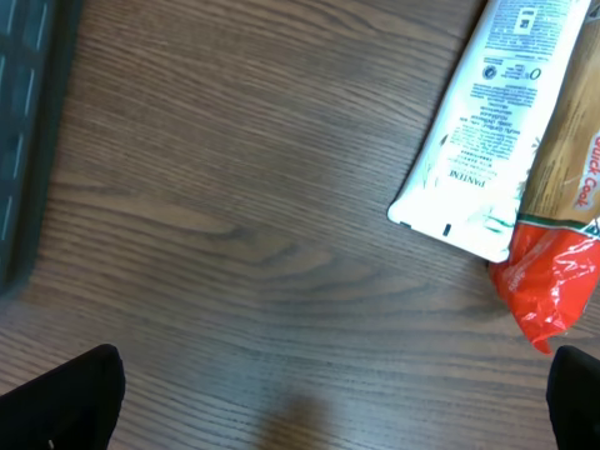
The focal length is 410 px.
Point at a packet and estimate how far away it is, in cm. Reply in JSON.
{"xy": [456, 204], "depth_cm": 24.4}
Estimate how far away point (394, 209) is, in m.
0.261
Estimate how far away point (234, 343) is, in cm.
27.7
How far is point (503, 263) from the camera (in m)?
0.238
